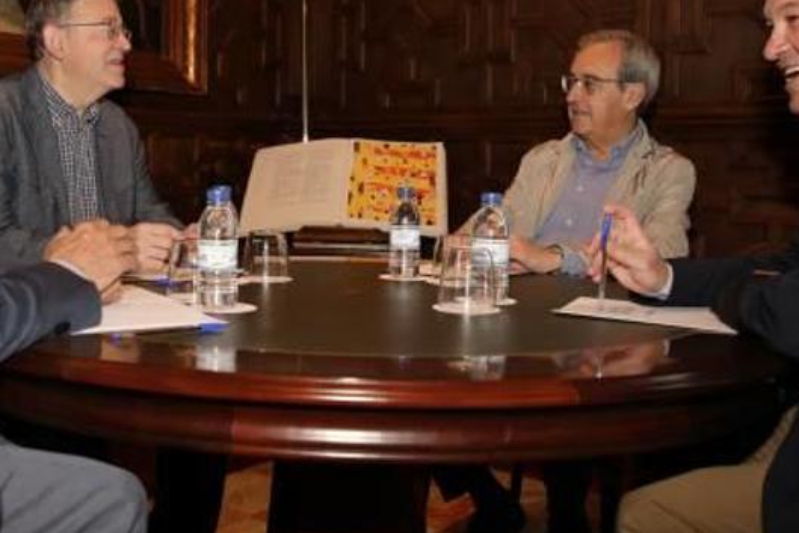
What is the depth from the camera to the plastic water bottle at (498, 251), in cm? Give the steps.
Edges: (483, 192), (503, 306)
Real size across the line of sight ≈ 25.8 cm
Size in the image = sqrt((503 - 483)^2 + (306 - 192)^2) = 116 px
Focal length ≈ 980 px
Distance from the camera = focal length * real size / size in the image = 980 * 25.8 / 116 = 218.0 cm
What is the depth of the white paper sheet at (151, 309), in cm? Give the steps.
Edges: (75, 332), (224, 326)
Real size across the line of sight ≈ 26.5 cm
Size in the image = sqrt((224 - 75)^2 + (332 - 326)^2) = 149 px
Distance from the camera = focal length * real size / size in the image = 980 * 26.5 / 149 = 174.3 cm
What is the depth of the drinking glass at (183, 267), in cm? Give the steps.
Edges: (188, 238), (186, 302)
Real size across the line of sight ≈ 14.8 cm
Size in the image = sqrt((188 - 186)^2 + (302 - 238)^2) = 64 px
Distance from the camera = focal length * real size / size in the image = 980 * 14.8 / 64 = 226.6 cm
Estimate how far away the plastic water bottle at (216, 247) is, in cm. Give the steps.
Edges: (216, 185), (216, 311)
Real size across the line of sight ≈ 24.7 cm
Size in the image = 311 - 185 = 126 px
Distance from the camera = focal length * real size / size in the image = 980 * 24.7 / 126 = 192.1 cm
